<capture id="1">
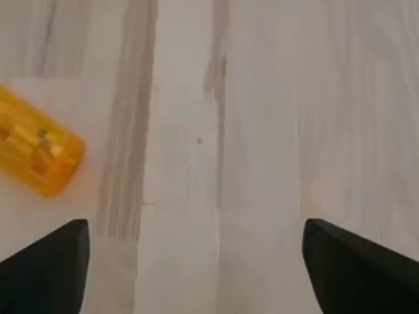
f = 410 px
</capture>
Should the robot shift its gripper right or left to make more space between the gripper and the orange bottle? right
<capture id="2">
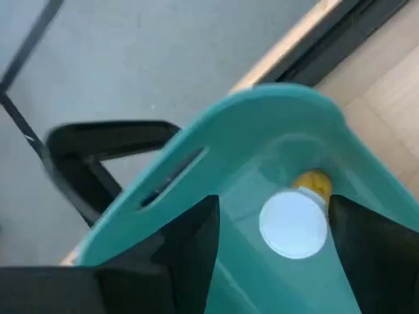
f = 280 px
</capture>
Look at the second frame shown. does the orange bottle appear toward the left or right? right
